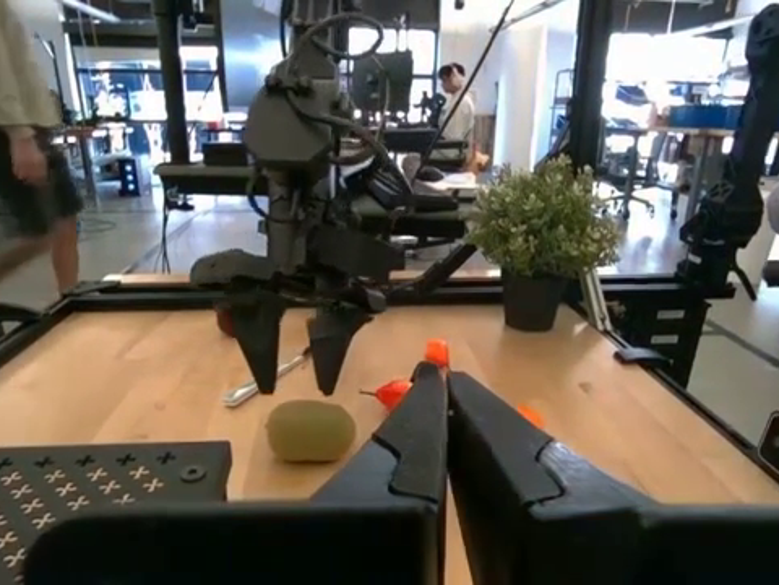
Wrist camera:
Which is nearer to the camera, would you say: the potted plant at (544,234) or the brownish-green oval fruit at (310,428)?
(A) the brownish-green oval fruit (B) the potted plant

(A)

